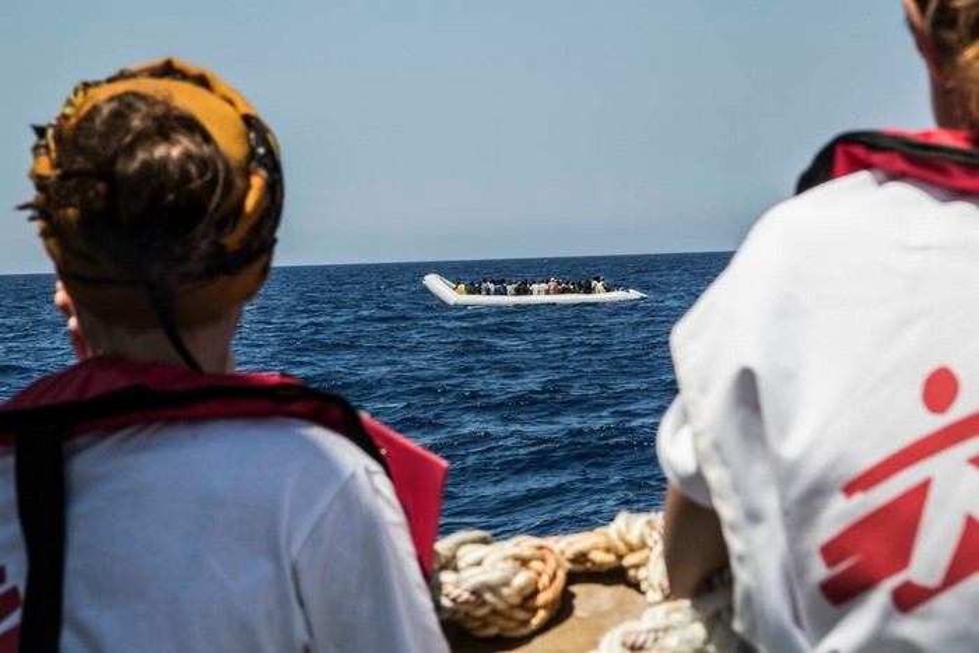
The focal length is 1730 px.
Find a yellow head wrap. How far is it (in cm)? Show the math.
Pixel: (228, 244)
Edge pixels: (141, 327), (197, 70)
Size in pixels = sqrt((197 - 141)**2 + (327 - 70)**2) = 263 px
Physical size ~ 26.6 cm
Distance from the camera = focal length * physical size / size in pixels = 1730 * 26.6 / 263 = 175.0 cm
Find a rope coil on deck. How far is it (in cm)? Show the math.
Pixel: (498, 583)
Edge pixels: (435, 575), (562, 590)
Size in pixels = sqrt((562 - 435)**2 + (590 - 575)**2) = 128 px
Physical size ~ 18.5 cm
Distance from the camera = focal length * physical size / size in pixels = 1730 * 18.5 / 128 = 250.0 cm
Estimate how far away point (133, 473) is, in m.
1.709
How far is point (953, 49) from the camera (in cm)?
163.9
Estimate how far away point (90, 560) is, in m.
1.703
